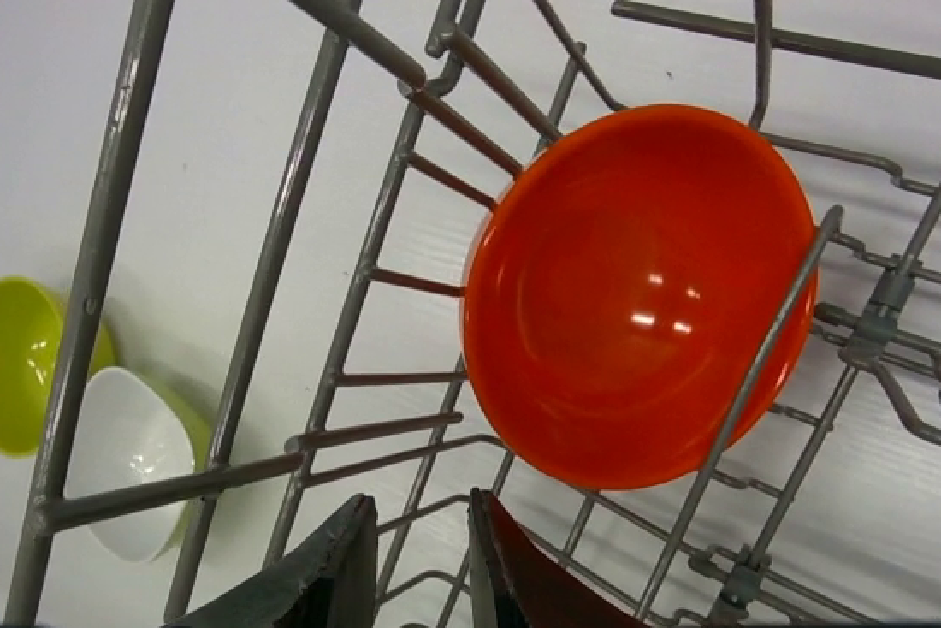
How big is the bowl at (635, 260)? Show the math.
Actual span ≈ 10.9 cm
Edges: (533, 466), (708, 110)
Span in the image = sqrt((708 - 533)^2 + (466 - 110)^2) = 397 px
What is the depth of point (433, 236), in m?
0.338
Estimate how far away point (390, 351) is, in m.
0.352
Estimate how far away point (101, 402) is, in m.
0.430
